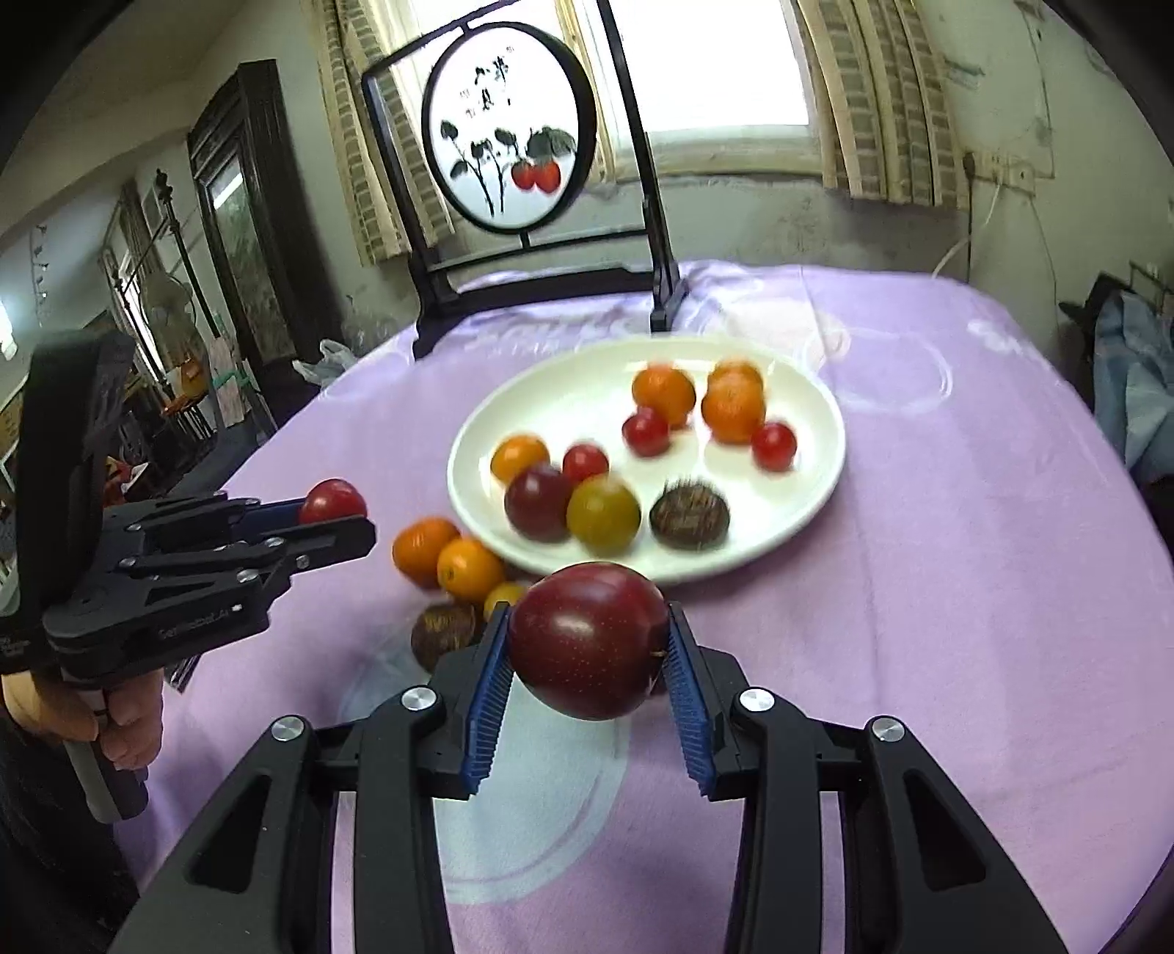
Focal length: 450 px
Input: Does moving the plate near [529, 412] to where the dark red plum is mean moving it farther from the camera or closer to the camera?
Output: closer
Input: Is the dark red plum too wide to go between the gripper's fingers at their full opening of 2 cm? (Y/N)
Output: Y
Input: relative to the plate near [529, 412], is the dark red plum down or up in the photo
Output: down
